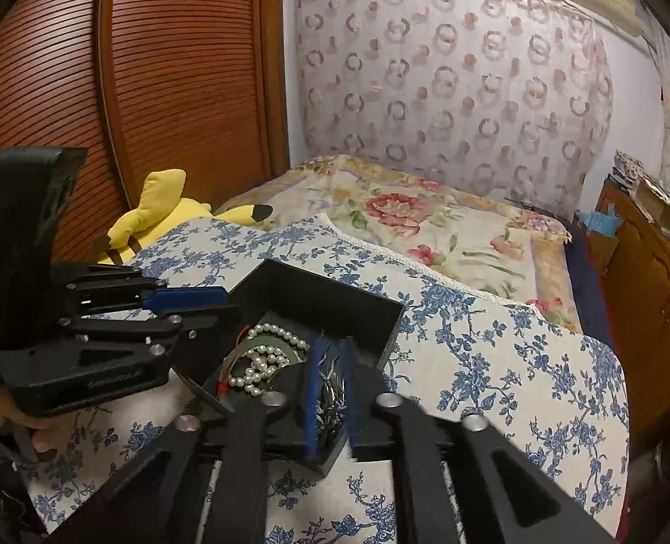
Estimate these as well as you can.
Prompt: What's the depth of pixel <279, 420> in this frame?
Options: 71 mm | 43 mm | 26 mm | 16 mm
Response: 71 mm

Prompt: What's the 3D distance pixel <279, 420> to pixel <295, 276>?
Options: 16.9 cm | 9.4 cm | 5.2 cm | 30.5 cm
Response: 16.9 cm

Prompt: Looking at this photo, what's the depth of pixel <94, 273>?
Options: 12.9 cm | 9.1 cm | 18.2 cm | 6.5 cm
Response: 12.9 cm

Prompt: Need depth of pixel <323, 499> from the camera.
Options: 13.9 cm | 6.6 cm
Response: 13.9 cm

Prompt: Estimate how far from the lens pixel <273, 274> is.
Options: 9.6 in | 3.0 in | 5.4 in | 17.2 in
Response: 9.6 in

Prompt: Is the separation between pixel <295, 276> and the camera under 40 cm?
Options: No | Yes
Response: Yes

